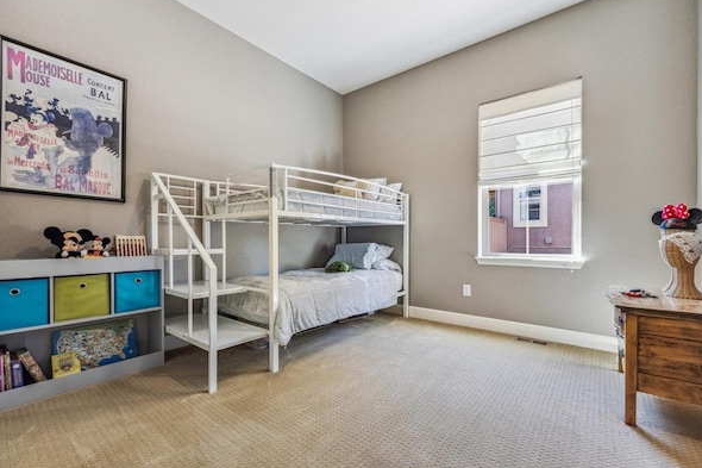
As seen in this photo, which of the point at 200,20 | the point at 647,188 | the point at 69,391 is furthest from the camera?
the point at 200,20

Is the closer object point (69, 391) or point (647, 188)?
point (69, 391)

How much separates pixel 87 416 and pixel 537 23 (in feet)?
13.3

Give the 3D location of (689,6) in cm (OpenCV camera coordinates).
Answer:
(226, -151, 202)

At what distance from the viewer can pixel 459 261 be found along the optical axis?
306 centimetres

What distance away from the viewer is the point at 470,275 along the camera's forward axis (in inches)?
118

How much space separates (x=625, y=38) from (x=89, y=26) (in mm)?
3719

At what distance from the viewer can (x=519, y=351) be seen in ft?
7.62

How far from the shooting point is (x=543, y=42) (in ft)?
8.52

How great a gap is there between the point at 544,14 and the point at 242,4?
246 cm

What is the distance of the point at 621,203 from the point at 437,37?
6.84 ft

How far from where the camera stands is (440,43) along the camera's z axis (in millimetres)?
2971

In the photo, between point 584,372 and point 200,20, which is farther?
point 200,20

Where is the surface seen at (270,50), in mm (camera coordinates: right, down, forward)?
(-786, -1808, 3150)

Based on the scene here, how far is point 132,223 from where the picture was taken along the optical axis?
2.31 meters

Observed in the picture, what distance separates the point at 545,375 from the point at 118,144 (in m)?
3.22

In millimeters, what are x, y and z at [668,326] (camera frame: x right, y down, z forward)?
(1371, 401, 1298)

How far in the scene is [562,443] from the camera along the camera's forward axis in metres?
1.27

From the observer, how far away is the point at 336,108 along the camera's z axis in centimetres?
400

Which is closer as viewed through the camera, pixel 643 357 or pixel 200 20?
pixel 643 357

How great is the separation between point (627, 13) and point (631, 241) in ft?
5.43

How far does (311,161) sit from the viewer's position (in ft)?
12.0

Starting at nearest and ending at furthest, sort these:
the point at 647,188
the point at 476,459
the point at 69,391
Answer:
the point at 476,459
the point at 69,391
the point at 647,188
